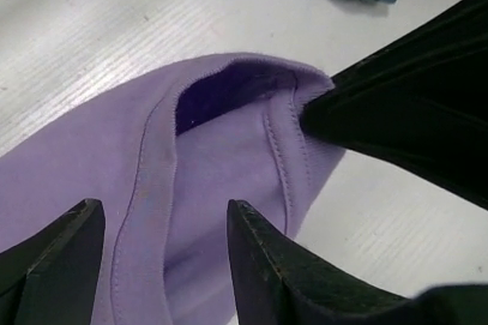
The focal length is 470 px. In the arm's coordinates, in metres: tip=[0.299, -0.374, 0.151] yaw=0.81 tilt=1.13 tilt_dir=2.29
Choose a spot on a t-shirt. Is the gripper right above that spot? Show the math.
T-shirt: pixel (197, 134)
Where the gripper would land: (157, 212)
Gap right in the picture: about 0.015 m
Gap up in the picture: about 0.028 m
Picture right, in the arm's axes = (cos(yaw), sin(yaw)) = (cos(0.81), sin(0.81)) = (0.689, 0.724)
Picture up, in the arm's axes = (-sin(yaw), cos(yaw)) = (-0.724, 0.689)
Move = gap right * picture right + gap up * picture up = 0.015 * (0.689, 0.724) + 0.028 * (-0.724, 0.689) = (-0.010, 0.030) m
Goal = tip + move = (0.299, -0.374) + (-0.010, 0.030) = (0.289, -0.344) m
Distance to move = sqrt((-0.010)^2 + 0.030^2) = 0.032 m
Lined up (within 0.02 m)? 0.032 >= 0.02, so no
